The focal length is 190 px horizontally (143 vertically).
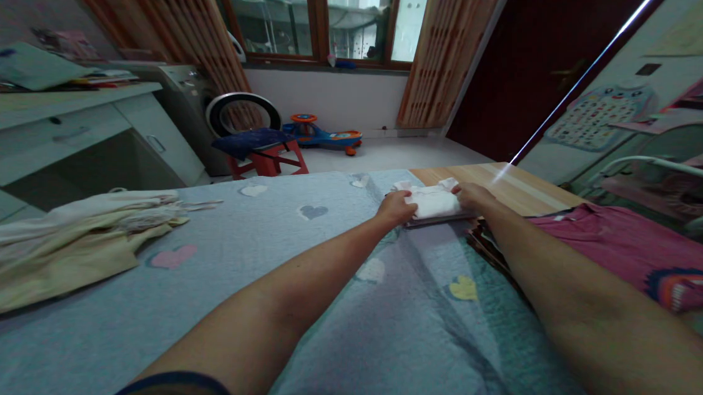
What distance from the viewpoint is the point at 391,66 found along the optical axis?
5.648 feet

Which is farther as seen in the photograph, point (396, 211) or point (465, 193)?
point (465, 193)

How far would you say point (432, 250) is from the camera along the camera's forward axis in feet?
1.306

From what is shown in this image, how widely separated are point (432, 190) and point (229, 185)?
0.606 meters

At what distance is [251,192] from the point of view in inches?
23.48

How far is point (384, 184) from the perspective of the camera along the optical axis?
589 millimetres

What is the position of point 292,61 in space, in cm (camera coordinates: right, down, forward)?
(-51.4, -158.6, 159.0)

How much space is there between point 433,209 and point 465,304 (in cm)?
21.1

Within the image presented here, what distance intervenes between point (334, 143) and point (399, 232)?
1.729 meters

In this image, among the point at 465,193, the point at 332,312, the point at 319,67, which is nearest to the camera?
the point at 332,312

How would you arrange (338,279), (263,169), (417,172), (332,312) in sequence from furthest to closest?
(263,169) > (417,172) > (332,312) > (338,279)

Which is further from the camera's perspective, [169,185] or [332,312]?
[169,185]

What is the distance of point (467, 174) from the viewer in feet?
2.150

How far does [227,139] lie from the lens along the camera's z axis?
0.969m

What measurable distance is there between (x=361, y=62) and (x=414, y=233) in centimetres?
227.0

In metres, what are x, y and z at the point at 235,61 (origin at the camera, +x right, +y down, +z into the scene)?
(-0.838, -1.307, 1.343)

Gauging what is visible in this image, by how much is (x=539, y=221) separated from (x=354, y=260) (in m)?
0.363

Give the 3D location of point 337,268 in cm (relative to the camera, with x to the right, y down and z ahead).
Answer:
(-1.6, 11.3, 24.7)

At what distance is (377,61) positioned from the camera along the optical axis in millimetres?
1728

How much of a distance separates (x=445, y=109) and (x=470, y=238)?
7.936 feet

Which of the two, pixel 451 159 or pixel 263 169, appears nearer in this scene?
pixel 263 169

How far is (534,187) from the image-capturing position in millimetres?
596

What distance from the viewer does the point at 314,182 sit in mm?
651
